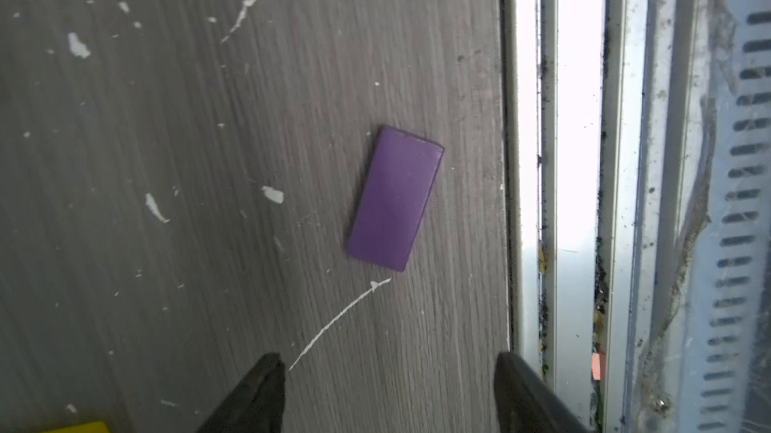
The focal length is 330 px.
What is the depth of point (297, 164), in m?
0.162
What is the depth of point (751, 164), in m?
0.157
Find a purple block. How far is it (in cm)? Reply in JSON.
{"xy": [406, 157], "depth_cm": 14.8}
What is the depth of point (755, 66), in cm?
14.8
